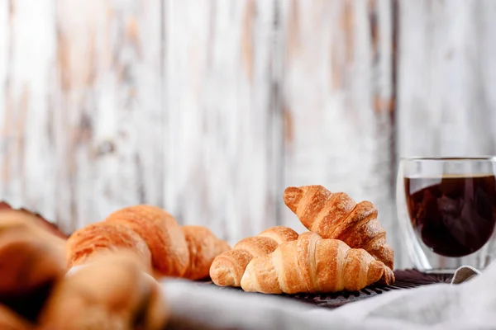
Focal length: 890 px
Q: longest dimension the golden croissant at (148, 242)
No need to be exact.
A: approximately 5 in
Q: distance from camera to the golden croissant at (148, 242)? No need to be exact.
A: approximately 26 in
